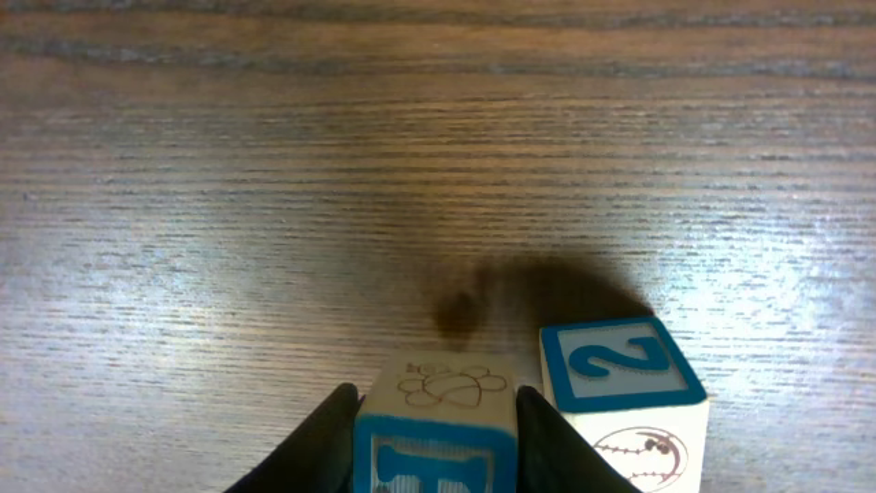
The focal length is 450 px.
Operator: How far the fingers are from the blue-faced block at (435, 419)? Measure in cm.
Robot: 1.9 cm
